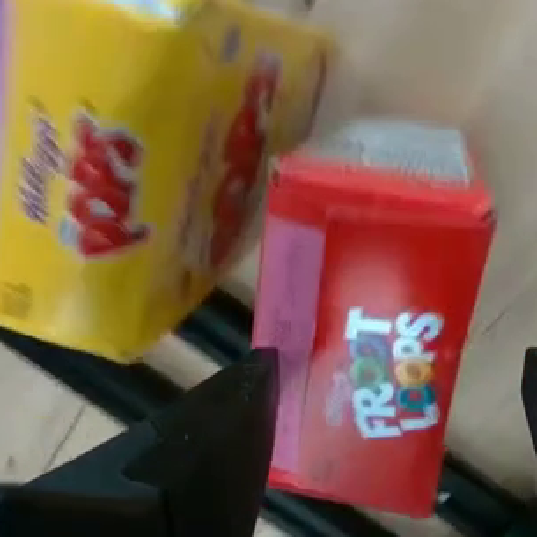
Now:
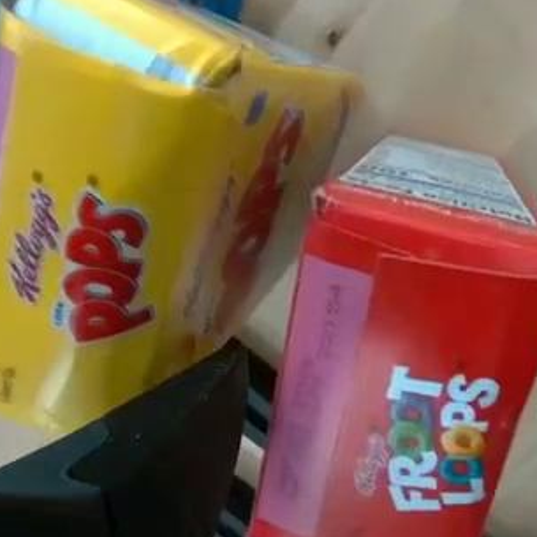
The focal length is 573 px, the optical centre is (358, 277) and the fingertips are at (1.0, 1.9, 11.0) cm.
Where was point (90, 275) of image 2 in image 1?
[91, 195]
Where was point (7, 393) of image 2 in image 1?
[24, 310]
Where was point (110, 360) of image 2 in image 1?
[114, 276]
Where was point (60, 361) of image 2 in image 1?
[70, 278]
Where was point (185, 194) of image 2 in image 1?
[173, 120]
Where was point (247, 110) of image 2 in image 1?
[223, 44]
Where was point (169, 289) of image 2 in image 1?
[164, 211]
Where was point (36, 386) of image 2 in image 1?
[49, 302]
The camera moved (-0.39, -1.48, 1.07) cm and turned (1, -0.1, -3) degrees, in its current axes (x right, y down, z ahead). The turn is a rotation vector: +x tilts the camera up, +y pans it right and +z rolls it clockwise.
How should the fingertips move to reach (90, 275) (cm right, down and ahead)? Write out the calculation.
In image 1: (91, 195)
Lens distortion: small
Corrected for the turn = (91, 195) rotated by (-1, 0.1, 3) degrees = (97, 191)
Shift in y = 191 - 275 = -84 px
Pixels from centre = 191 - 277 = -86 px
Depth = (focal length * move down - pixels from centre * move ahead) / shift = (573 * (-1.48) - (-86) * 1.07) / (-84) = (-848.04 - (-92.02)) / (-84) = -756.02 / (-84) = 9.0 cm
Right of the camera = (x - centre x) * depth / focal length = (90 - 358) * 9.0 / 573 = -4.2 cm
Down from the camera = (y - centre y) * depth / focal length = (275 - 277) * 9.0 / 573 = 0.0 cm
From the fingertips = (right, down, depth) - fingertips = (-4.2, 0.0, 9.0) - (1.0, 1.9, 11.0) = (-5.2, -1.9, -2.0) cm
Is that point where the fingertips would close? no
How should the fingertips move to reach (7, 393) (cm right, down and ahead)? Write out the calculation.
In image 1: (24, 310)
Lens distortion: small
Corrected for the turn = (24, 310) rotated by (-1, 0.1, 3) degrees = (24, 302)
Shift in y = 302 - 393 = -91 px
Pixels from centre = 302 - 277 = 25 px
Depth = (focal length * move down - pixels from centre * move ahead) / shift = (573 * (-1.48) - 25 * 1.07) / (-91) = (-848.04 - 26.75) / (-91) = -874.79 / (-91) = 9.6 cm
Right of the camera = (x - centre x) * depth / focal length = (7 - 358) * 9.6 / 573 = -5.9 cm
Down from the camera = (y - centre y) * depth / focal length = (393 - 277) * 9.6 / 573 = 1.9 cm
From the fingertips = (right, down, depth) - fingertips = (-5.9, 1.9, 9.6) - (1.0, 1.9, 11.0) = (-6.9, 0.0, -1.4) cm
Is that point where the fingertips would close? no
